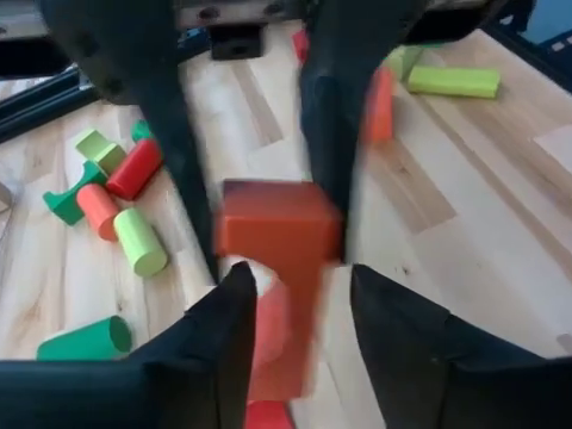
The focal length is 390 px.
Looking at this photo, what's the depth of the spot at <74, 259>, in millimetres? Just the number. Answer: 359
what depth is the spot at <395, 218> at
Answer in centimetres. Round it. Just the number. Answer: 31
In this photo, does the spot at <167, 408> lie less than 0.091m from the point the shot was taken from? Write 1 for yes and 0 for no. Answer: 1
